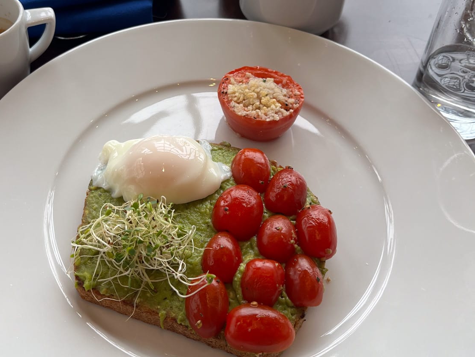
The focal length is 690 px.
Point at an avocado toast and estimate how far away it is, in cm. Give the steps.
Pixel: (190, 258)
Endpoints: (72, 256), (322, 267)
Size in pixels = √((322 - 72)² + (267 - 256)²) = 250 px
Actual size ≈ 12.7 cm
Depth = focal length · actual size / size in pixels = 690 · 12.7 / 250 = 35.1 cm
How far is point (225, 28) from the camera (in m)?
0.458
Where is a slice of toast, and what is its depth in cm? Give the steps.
Pixel: (172, 321)
Endpoints: (75, 285), (296, 329)
Size in pixels = √((296 - 75)² + (329 - 285)²) = 225 px
Actual size ≈ 11.3 cm
Depth = focal length · actual size / size in pixels = 690 · 11.3 / 225 = 34.7 cm
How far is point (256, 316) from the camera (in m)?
0.329
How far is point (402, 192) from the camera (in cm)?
38.7
